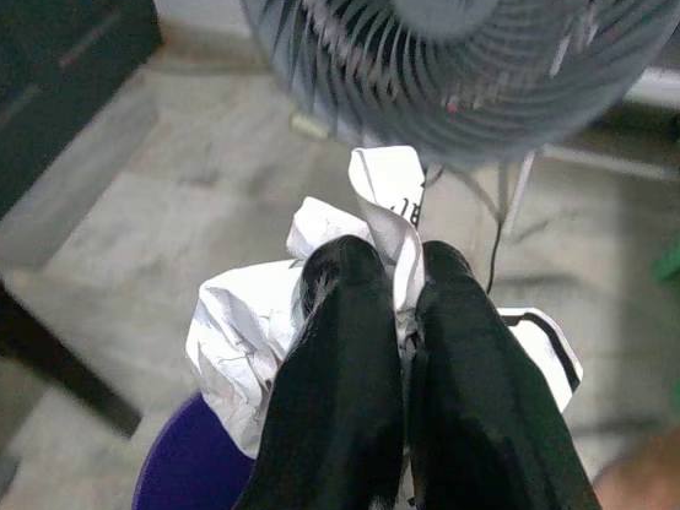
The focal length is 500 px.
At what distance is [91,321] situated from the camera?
2.993 feet

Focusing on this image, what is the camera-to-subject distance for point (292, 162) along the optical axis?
1.123 metres

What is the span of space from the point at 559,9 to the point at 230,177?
90.9 cm

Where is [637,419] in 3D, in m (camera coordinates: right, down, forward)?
(0.484, 0.268, 0.815)

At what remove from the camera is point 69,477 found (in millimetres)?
790

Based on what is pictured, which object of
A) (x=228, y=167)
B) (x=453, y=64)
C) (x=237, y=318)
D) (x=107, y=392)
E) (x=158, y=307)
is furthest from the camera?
(x=228, y=167)

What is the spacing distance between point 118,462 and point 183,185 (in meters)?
0.556

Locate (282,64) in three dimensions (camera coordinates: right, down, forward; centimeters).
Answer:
(-3.8, -12.8, 33.1)

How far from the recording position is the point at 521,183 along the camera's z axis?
0.934m

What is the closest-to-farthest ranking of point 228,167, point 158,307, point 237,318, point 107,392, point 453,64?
point 237,318, point 453,64, point 107,392, point 158,307, point 228,167

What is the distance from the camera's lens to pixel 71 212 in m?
1.046

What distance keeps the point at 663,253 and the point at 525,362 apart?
108.9cm

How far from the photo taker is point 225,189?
1079mm

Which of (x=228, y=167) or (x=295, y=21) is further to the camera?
(x=228, y=167)

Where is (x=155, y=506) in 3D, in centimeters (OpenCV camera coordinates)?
(-17.8, 24.3, 49.4)

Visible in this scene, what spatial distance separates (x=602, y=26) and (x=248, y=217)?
0.838 meters

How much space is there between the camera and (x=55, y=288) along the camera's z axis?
0.948 metres

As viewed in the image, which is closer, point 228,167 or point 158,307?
point 158,307

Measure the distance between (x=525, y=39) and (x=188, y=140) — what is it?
1.009 metres

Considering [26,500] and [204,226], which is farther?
[204,226]

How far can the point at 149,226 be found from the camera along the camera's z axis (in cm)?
102.5

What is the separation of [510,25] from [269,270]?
0.245 meters

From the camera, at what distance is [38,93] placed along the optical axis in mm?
1037
